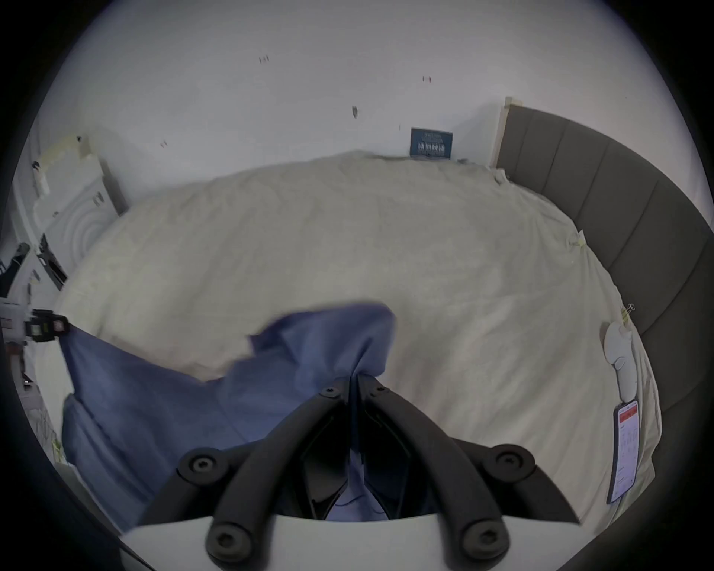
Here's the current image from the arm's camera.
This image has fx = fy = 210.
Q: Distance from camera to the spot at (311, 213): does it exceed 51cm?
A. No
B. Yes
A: A.
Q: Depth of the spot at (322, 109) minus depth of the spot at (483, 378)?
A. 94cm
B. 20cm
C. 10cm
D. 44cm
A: D.
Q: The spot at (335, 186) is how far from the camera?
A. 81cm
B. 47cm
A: B.
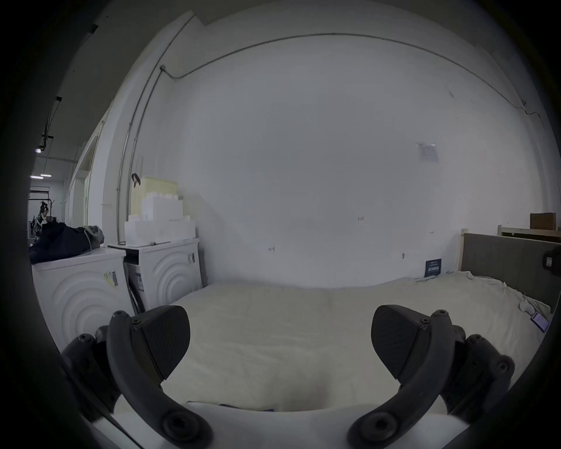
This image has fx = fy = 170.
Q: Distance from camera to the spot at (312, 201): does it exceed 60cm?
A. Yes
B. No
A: A.
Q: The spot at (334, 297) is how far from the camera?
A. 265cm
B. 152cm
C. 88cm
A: C.
